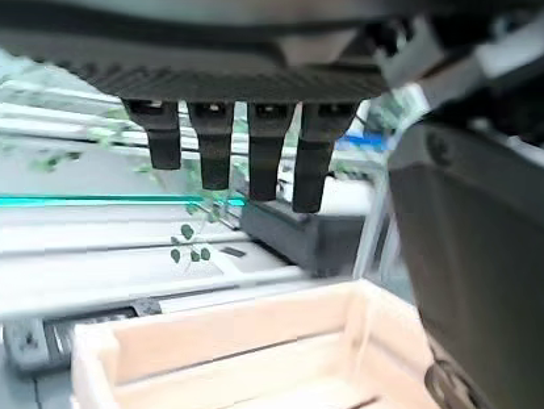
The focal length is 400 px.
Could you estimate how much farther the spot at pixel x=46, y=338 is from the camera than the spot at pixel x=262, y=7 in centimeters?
37.6cm
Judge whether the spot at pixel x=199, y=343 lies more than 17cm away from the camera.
yes
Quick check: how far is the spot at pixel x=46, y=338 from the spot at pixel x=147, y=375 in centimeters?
16.9cm
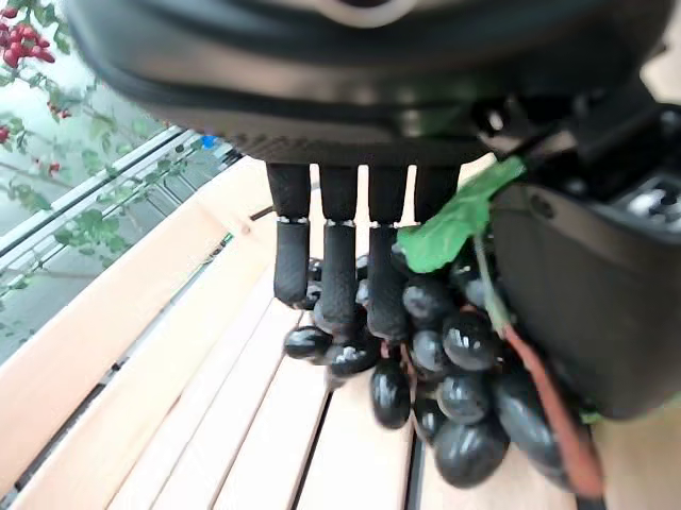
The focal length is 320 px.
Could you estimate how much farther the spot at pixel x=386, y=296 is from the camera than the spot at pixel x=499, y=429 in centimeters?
2.8cm
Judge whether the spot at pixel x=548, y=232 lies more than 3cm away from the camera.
yes
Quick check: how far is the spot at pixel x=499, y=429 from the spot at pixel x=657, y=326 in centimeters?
5.6cm
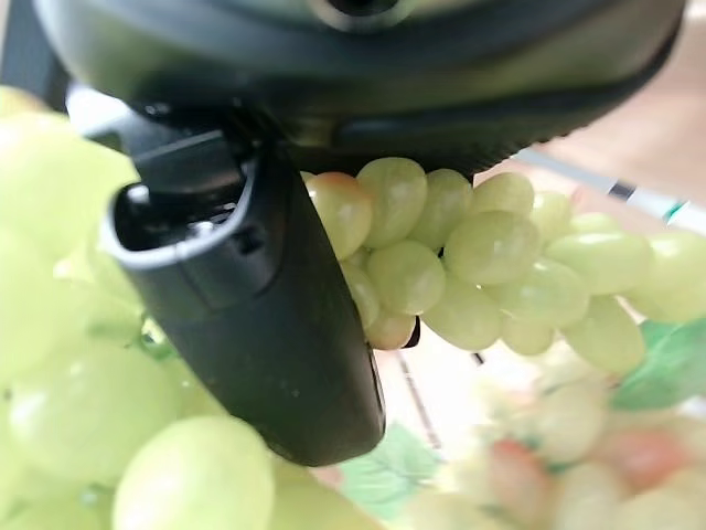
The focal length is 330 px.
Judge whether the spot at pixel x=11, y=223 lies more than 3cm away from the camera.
yes
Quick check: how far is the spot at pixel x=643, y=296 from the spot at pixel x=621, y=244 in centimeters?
1.9cm
